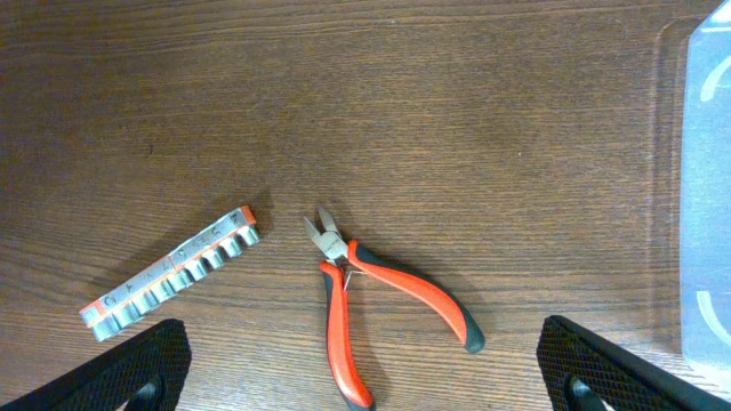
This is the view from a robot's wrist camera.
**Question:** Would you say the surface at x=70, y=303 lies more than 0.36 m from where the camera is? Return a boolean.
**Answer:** false

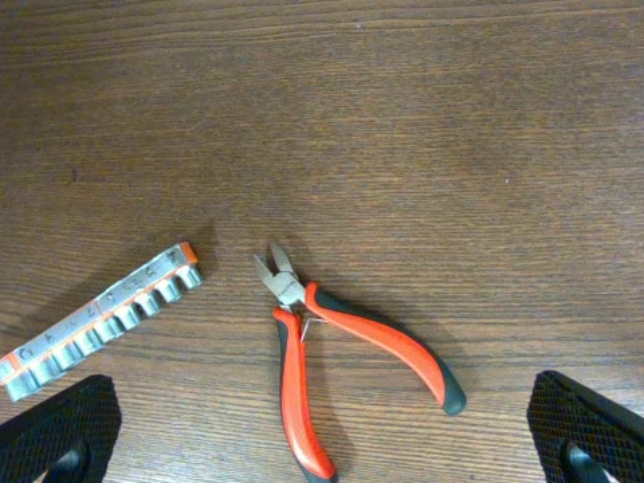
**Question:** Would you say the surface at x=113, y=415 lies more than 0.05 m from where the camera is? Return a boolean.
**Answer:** true

